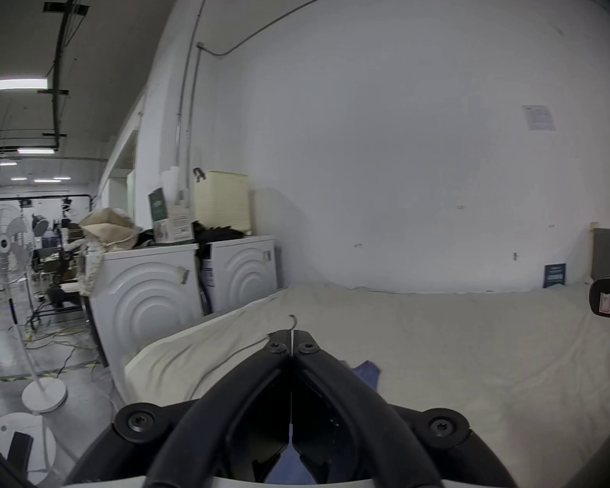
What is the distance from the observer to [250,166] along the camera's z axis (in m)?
1.836

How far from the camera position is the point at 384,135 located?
3.972ft

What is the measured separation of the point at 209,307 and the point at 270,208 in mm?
926

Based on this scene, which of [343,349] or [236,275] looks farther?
[236,275]

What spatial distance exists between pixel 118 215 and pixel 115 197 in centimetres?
412.6

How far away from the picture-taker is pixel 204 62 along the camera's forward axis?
1.845 metres

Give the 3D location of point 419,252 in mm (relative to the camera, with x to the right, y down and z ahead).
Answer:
(665, 55, 1179)

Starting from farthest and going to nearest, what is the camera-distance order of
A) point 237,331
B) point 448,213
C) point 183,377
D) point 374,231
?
point 374,231, point 448,213, point 237,331, point 183,377

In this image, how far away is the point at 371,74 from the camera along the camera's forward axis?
1.173 metres

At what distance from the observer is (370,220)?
52.29 inches

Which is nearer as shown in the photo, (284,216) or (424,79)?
(424,79)

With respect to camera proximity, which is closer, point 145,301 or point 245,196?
point 145,301

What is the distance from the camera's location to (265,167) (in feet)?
5.724

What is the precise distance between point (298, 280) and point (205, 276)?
0.728 m

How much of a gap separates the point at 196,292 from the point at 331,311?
681 millimetres

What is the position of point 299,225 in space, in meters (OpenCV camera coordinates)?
(-0.039, -0.138, 1.614)

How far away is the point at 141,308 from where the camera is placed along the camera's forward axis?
771 millimetres

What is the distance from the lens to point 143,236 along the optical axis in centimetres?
104.1

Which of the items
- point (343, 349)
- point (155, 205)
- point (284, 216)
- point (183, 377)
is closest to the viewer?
point (183, 377)

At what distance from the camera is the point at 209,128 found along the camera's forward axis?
2015 millimetres

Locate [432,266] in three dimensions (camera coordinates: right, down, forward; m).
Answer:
(0.734, 0.134, 1.142)

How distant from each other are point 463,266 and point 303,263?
1.071 meters

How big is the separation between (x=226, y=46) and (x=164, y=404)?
3.365 metres
